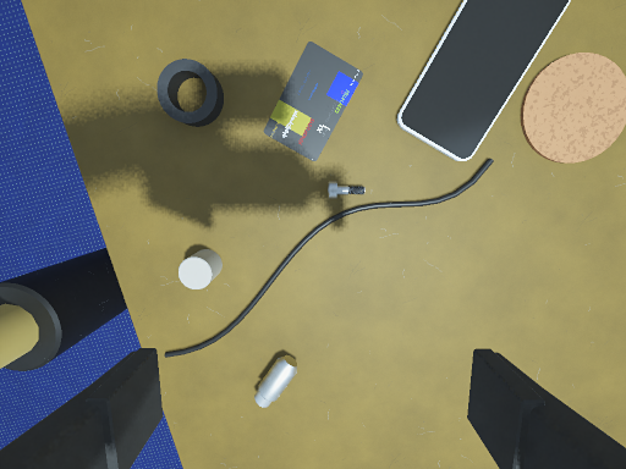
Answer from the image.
### What's nearer the fingertips, the roll of tape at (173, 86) or the bolt?
the bolt

### The coaster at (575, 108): left or right of the hand?
right

### Along the approach vector, what's the offset from the TCP to the cylinder (millimetres)?
168 mm

### does the tool need to go right to center on the phone
yes

### Say whether I should move up or down, in my camera's view, to point at the coaster.
up

### aligned with the cylinder within 50 mm?
no

### What move do the gripper fingers need, in their own frame, to reach the card (millimetres)?
left by 1 mm / up by 133 mm / forward by 198 mm

